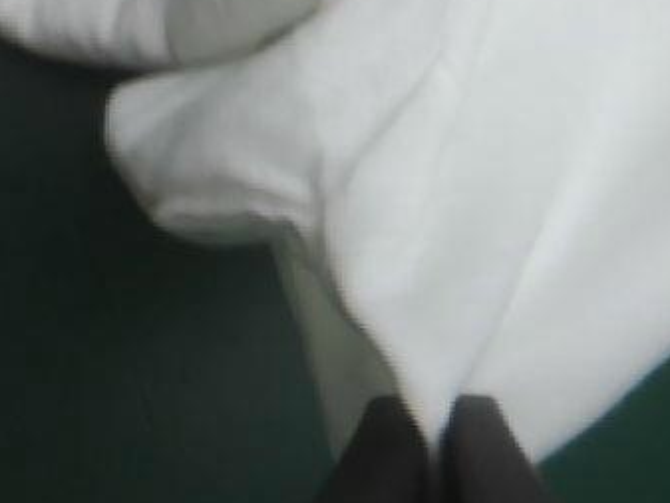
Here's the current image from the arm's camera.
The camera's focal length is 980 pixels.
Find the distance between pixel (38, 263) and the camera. approximately 9.9 inches
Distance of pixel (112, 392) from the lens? approximately 10.1 inches
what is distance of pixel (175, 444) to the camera approximately 10.2 inches
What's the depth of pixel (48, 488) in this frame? approximately 10.0 inches
